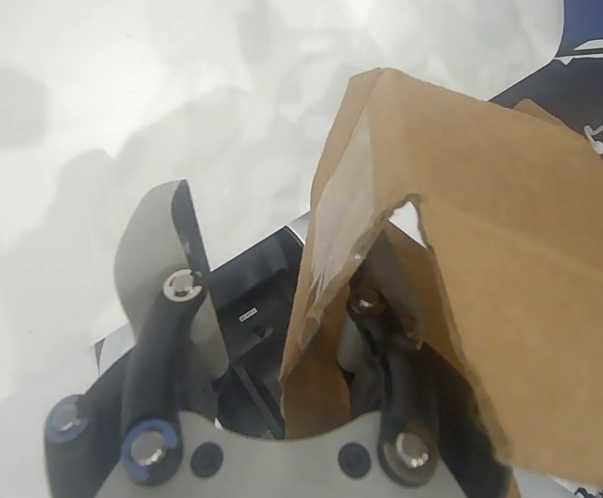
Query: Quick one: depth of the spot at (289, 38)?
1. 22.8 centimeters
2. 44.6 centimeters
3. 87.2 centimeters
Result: 1
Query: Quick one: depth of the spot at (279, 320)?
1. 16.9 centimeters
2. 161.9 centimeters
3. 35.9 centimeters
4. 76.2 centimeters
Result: 4
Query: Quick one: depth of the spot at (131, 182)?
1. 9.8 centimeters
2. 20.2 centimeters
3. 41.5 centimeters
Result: 2
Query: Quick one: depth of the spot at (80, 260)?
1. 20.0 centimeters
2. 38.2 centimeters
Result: 1
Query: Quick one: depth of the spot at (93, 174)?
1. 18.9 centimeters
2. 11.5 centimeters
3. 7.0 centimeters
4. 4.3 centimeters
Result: 1
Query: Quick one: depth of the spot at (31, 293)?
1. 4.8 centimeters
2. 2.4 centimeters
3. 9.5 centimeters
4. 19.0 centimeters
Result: 4
